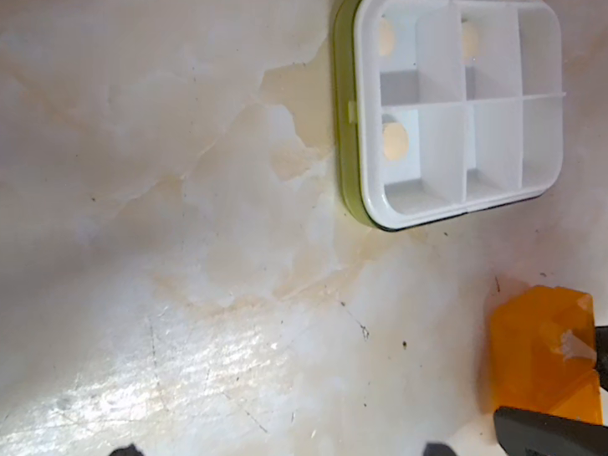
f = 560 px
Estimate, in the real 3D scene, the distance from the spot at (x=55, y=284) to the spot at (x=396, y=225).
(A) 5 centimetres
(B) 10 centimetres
(B)
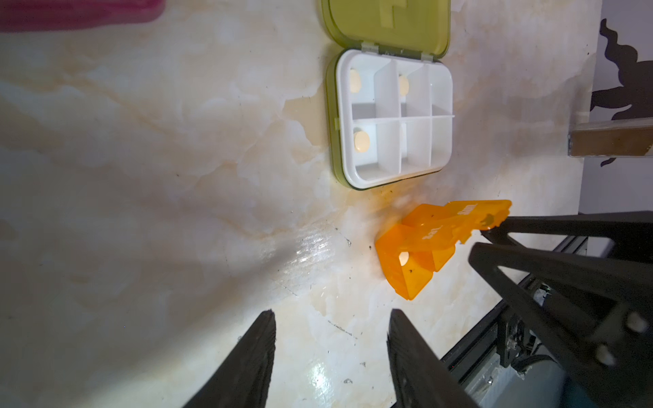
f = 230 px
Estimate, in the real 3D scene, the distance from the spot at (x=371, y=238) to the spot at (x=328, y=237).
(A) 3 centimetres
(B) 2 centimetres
(A)
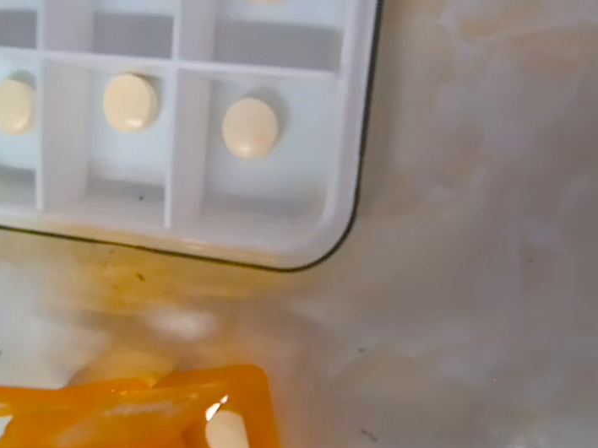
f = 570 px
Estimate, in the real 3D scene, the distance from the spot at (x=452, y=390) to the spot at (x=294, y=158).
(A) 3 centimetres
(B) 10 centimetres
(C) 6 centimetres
(C)
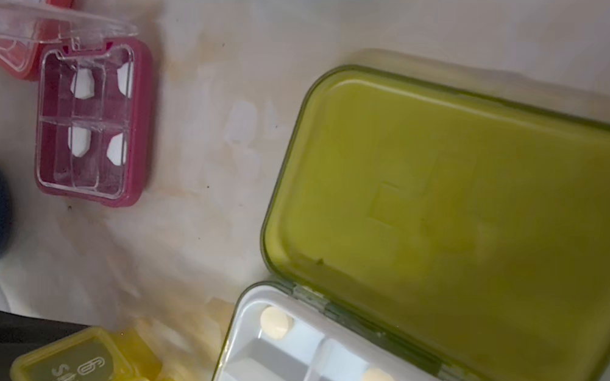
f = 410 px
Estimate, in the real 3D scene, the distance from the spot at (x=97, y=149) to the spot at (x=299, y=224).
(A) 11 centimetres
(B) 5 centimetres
(A)
